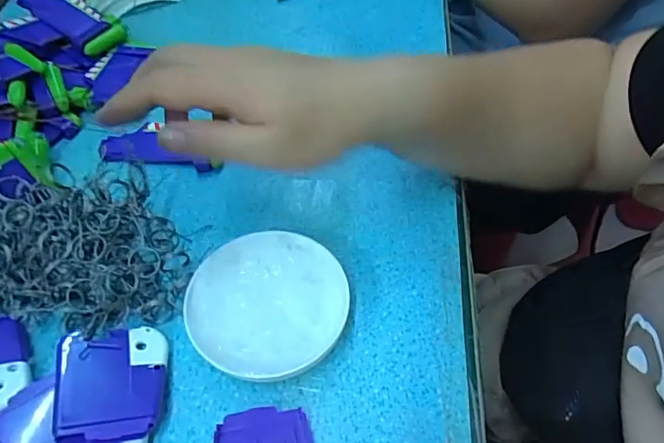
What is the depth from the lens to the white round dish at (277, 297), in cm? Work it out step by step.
Opposite edges: (183, 306), (350, 306)
Physical span across the view ~ 9.9 cm
Apparent span = 350 - 183 = 167 px
Focal length ~ 490 px
Distance from the camera = focal length * physical span / apparent span = 490 * 9.9 / 167 = 29.0 cm
